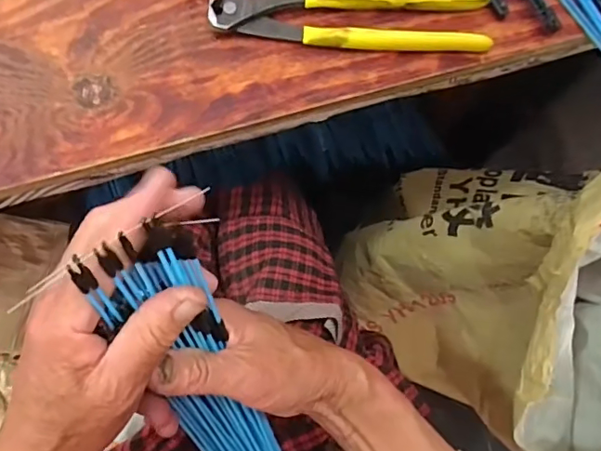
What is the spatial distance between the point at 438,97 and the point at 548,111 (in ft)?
0.723

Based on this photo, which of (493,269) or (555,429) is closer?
(555,429)

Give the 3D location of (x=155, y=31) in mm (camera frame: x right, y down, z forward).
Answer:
(-112, -150, 392)

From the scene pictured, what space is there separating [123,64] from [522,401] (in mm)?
411

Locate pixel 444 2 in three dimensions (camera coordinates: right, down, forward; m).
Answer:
(0.107, -0.167, 0.394)

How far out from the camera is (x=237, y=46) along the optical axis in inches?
15.29

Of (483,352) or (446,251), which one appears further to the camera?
(483,352)

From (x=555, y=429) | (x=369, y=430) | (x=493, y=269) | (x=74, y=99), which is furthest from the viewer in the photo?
(x=493, y=269)

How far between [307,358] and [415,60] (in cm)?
23.1

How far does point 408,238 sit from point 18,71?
543 mm

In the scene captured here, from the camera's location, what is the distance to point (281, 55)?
38.6 cm

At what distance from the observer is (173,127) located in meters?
0.367

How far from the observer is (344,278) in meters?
0.916

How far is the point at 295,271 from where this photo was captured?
0.526 meters

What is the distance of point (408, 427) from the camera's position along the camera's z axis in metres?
0.321

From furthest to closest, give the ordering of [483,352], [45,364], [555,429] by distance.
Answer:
[483,352] > [555,429] > [45,364]

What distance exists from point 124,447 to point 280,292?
7.56 inches

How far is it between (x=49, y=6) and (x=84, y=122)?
0.112 m

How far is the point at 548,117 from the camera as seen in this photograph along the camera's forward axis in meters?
1.035

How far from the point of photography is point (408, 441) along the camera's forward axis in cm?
31.9

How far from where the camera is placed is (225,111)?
0.372m

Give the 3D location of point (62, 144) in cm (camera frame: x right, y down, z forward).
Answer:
(-17.0, -5.8, 36.1)

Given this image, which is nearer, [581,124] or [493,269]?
[493,269]
